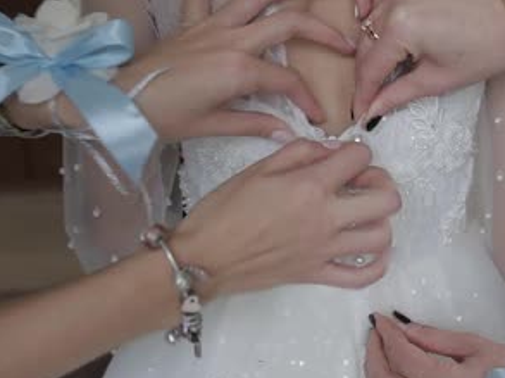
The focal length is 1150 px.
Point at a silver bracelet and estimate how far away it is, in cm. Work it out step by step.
Position in the image: (183, 290)
Endpoints: (159, 225), (200, 356)
Apparent size = √((200 − 159)² + (356 − 225)²) = 137 px
Actual size ≈ 7.0 cm
Distance = focal length × actual size ÷ apparent size = 1150 × 7.0 ÷ 137 = 58.8 cm
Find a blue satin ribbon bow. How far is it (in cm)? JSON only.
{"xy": [66, 76], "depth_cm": 60.6}
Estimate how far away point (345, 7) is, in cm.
72.6
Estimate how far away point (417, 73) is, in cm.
68.8
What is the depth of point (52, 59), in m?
0.605
